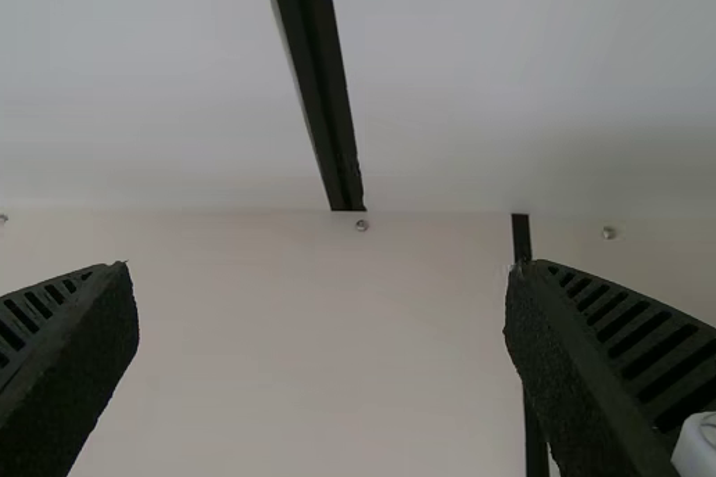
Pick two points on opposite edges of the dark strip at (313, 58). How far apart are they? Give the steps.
Real size ≈ 3.8 cm
Endpoints: (293, 63), (341, 53)
Size in the image = √((341 − 293)² + (63 − 53)²) = 49 px
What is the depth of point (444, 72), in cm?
42.0
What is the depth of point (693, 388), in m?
0.073
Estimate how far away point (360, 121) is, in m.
0.478
